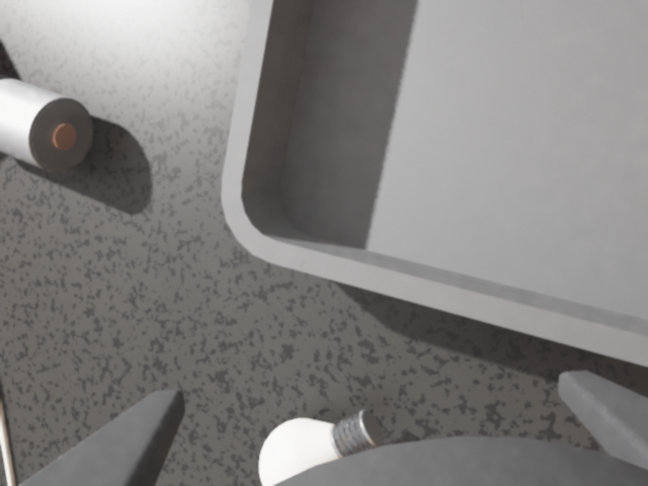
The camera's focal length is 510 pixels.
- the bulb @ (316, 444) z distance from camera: 0.178 m.
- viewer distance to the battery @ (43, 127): 0.209 m.
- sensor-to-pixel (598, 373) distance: 0.167 m.
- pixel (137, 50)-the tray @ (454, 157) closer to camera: The tray @ (454, 157).
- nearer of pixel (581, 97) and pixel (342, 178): Pixel (581, 97).
